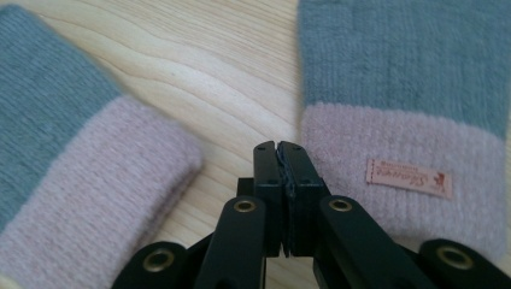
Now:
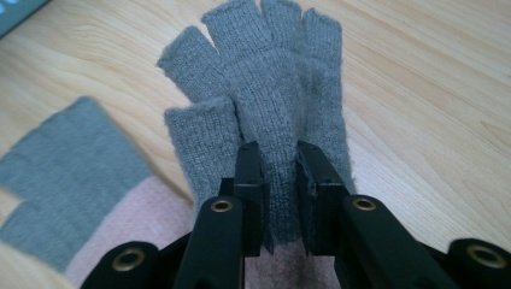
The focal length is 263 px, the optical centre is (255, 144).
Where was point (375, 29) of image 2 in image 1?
out of view
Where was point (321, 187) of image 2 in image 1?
on the gripper
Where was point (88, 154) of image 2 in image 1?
[23, 80]
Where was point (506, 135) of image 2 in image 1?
out of view
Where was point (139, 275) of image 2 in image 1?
on the gripper
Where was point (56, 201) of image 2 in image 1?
out of view
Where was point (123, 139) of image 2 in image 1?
[75, 51]
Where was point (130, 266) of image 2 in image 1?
on the gripper
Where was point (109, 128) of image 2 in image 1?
[52, 40]
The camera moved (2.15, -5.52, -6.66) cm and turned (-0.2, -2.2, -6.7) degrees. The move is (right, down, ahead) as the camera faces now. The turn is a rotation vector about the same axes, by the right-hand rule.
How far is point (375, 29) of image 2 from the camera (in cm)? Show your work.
In image 1: out of view, so can't triangulate
Depth by eye: about 25.0 cm
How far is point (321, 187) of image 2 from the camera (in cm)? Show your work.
In image 1: it moves with the camera, so can't triangulate
Depth by eye: about 7.2 cm
